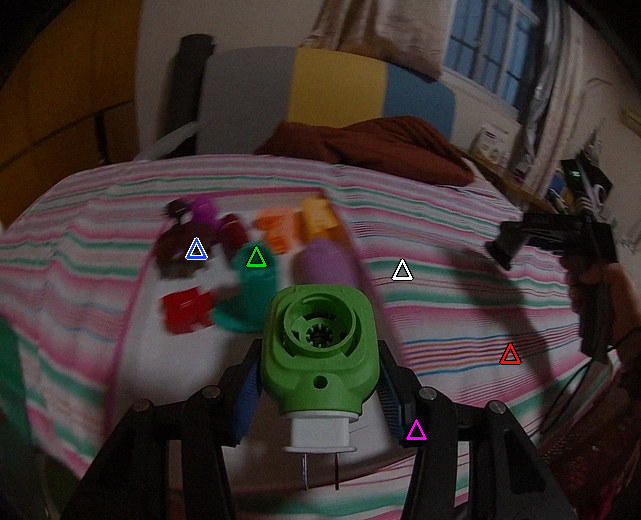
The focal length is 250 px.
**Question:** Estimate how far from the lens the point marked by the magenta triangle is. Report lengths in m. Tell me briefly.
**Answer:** Roughly 0.063 m from the viewpoint.

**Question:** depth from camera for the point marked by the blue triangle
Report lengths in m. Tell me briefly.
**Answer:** Around 0.192 m.

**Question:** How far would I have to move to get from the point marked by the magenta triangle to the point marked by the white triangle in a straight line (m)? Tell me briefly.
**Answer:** Approximately 0.211 m.

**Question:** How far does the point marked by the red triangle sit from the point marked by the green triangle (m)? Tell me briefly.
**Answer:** Close to 0.264 m.

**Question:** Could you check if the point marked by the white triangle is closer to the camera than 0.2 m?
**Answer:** no

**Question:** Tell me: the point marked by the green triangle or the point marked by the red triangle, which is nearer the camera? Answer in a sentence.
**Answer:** I'd say the point marked by the green triangle.

